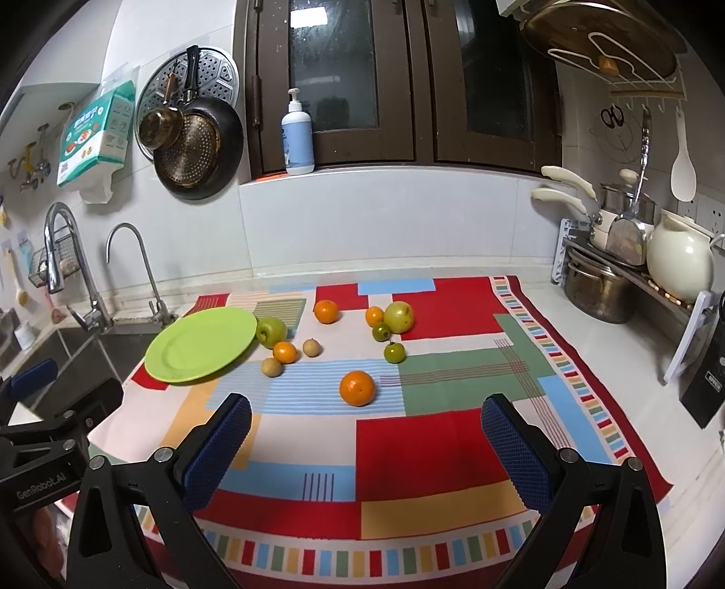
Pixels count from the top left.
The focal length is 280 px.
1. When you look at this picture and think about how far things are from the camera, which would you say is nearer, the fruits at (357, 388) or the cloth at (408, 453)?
cloth
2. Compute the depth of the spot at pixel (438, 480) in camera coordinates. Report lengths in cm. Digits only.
22.1
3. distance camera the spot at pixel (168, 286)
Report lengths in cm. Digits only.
58.2
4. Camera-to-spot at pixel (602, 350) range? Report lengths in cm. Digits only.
35.7
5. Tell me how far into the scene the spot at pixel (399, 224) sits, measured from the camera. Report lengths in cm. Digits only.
54.4
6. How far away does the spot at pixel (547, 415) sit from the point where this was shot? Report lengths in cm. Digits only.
26.7
